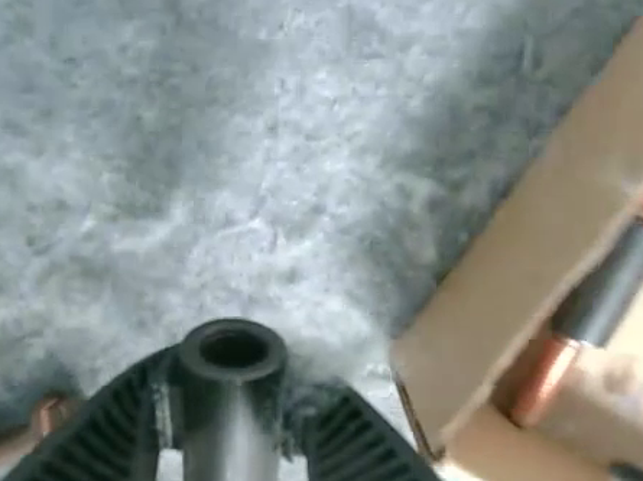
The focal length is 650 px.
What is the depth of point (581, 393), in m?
0.19
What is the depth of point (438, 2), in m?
0.16
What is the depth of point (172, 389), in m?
0.11
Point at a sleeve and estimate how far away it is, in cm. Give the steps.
Location: (227, 426)
Edge pixels: (175, 420), (280, 425)
Span in pixels = √((280 − 175)² + (425 − 420)²) = 105 px
Actual span ≈ 1.9 cm
Depth = focal length × actual span / span in pixels = 650 × 1.9 / 105 = 11.8 cm
